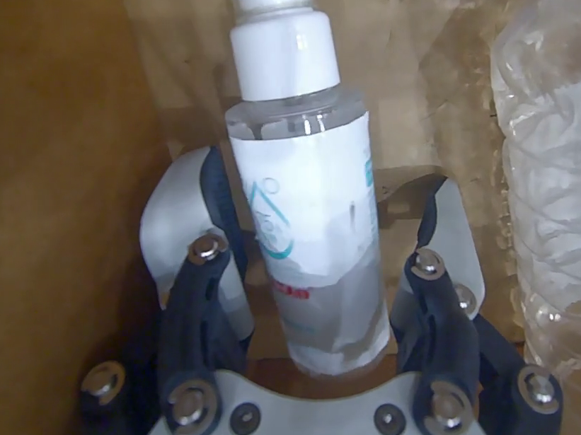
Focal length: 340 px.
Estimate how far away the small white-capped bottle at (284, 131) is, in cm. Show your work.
Physical span ≈ 4.0 cm
Edges: (232, 146), (366, 109)
Apparent span = √((366 - 232)² + (146 - 109)²) = 139 px
Depth = focal length × physical span / apparent span = 340 × 4.0 / 139 = 9.8 cm
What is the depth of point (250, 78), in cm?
9.4
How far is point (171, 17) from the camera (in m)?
0.123
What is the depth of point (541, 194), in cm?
11.2
